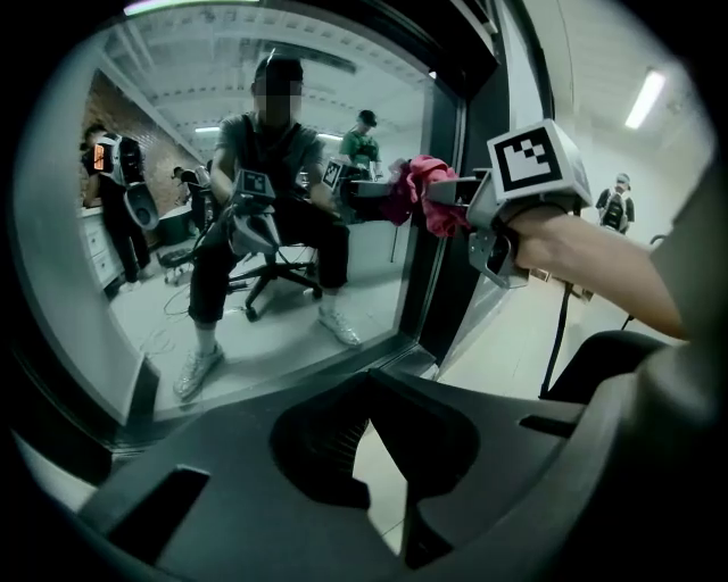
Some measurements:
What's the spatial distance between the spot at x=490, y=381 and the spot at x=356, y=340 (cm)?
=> 53
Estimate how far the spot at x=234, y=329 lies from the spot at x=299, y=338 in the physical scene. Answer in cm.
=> 33
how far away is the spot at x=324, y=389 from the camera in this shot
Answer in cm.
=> 7
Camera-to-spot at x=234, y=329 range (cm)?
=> 68
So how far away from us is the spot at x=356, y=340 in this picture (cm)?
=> 66
